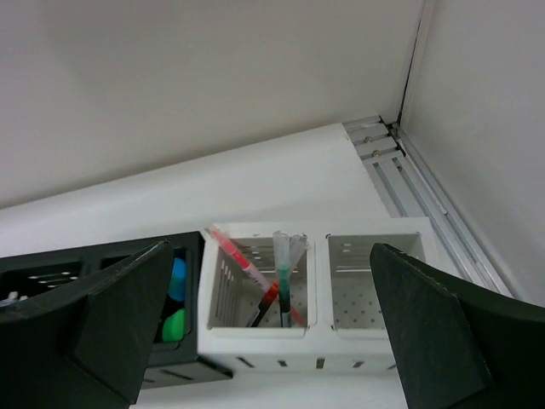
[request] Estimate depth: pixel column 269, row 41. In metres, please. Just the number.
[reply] 0.393
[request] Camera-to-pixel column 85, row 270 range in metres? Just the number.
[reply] 0.278
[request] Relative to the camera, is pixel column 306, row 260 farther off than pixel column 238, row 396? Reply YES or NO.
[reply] NO
